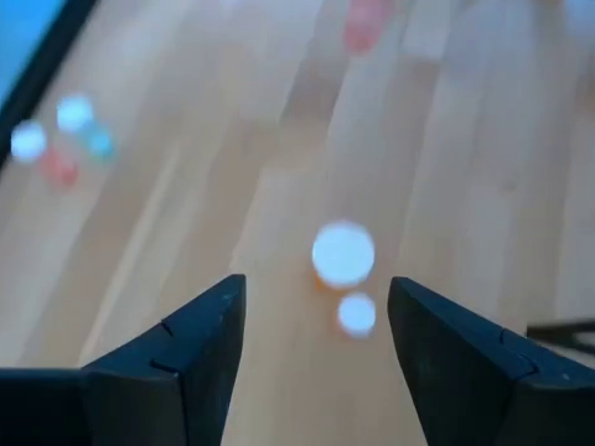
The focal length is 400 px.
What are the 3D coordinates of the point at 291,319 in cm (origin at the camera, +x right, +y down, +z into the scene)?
(-0.5, 8.3, 34.6)

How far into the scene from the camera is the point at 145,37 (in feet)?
1.473

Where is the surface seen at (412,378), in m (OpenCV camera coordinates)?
(0.026, 0.035, 0.092)

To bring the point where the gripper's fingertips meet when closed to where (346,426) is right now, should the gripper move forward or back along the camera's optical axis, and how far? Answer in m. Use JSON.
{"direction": "forward", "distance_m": 0.208}

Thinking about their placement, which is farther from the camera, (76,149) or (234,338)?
(76,149)

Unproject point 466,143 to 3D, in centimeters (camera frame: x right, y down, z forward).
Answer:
(16.9, -8.0, 40.8)

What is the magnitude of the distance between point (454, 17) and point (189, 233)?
37.9 centimetres

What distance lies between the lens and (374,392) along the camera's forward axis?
1.074 ft

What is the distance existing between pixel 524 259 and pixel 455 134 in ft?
0.452

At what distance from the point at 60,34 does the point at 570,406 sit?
0.535 m

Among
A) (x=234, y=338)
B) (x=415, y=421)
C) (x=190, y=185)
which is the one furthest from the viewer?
(x=190, y=185)

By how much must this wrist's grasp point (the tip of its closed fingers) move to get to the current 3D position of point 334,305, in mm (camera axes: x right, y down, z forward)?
(25, 52, 241)

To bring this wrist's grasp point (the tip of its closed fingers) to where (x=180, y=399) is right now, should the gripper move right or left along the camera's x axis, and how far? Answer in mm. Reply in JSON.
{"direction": "left", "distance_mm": 23}

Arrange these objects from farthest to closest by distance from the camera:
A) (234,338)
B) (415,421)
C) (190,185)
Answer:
(190,185) > (415,421) > (234,338)

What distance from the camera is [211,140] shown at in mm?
405

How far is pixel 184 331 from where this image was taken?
0.235 ft

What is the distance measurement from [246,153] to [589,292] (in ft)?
1.105

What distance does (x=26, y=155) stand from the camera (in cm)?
33.4

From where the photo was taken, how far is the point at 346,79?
17.03 inches

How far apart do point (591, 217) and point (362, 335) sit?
0.244 metres

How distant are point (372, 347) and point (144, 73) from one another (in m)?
0.366

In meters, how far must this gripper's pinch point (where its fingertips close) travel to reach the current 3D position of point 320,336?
0.245

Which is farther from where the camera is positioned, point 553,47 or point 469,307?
point 553,47

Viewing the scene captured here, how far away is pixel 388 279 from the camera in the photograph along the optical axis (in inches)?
14.16

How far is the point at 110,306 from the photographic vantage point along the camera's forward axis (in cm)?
34.6

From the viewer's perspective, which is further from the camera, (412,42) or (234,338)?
(412,42)

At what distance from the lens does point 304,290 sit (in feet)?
1.164
